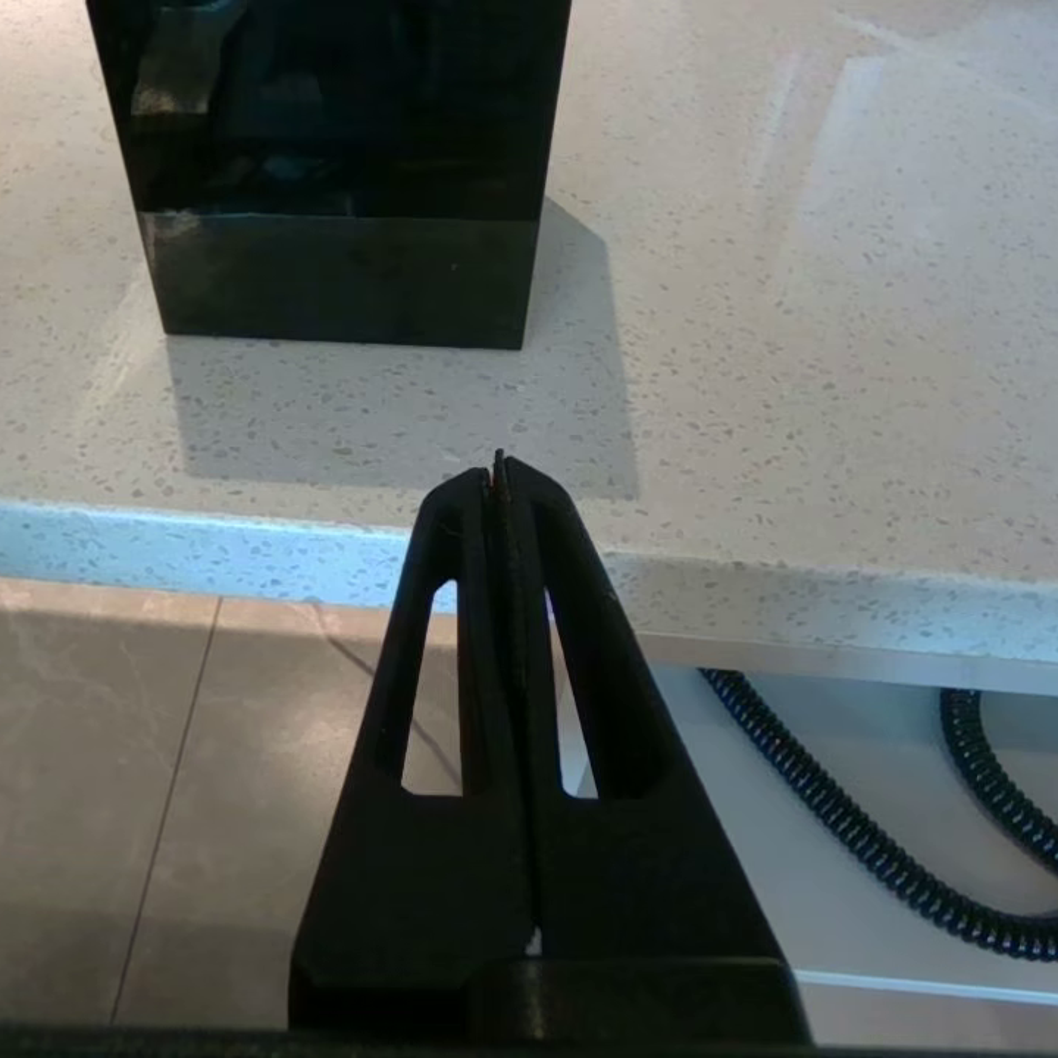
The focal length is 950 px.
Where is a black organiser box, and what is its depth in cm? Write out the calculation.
Position in the image: (331, 122)
Opposite edges: (128, 174), (545, 174)
Size in the image = 545 - 128 = 417 px
True size ~ 12.0 cm
Depth = focal length * true size / size in the image = 950 * 12.0 / 417 = 27.3 cm
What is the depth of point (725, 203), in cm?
37.6
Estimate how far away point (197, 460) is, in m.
0.28
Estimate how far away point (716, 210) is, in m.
0.37
